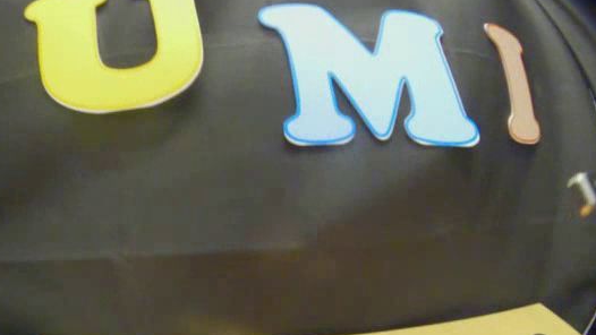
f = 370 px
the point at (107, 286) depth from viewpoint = 55.0 cm
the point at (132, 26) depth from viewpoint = 65.6 cm
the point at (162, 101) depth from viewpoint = 62.4 cm
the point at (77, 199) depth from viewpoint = 55.9 cm
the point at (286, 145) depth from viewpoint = 65.1 cm
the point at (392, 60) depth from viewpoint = 72.4 cm
